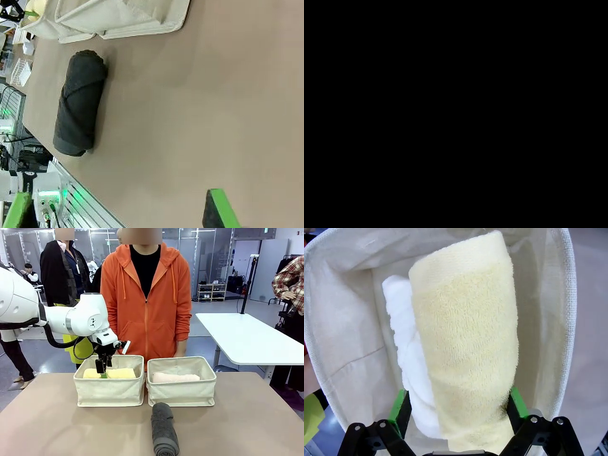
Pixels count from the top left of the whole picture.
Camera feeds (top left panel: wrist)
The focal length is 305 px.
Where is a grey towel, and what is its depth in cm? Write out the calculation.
Position in the image: (80, 106)
Opposite edges: (70, 155), (90, 50)
Size in the image = sqrt((90 - 70)^2 + (155 - 50)^2) = 107 px
Physical size: about 21.0 cm
Distance from the camera = focal length * physical size / size in the image = 305 * 21.0 / 107 = 59.9 cm
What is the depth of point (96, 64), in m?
0.58
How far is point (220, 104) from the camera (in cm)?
35.6
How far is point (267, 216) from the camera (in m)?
0.28
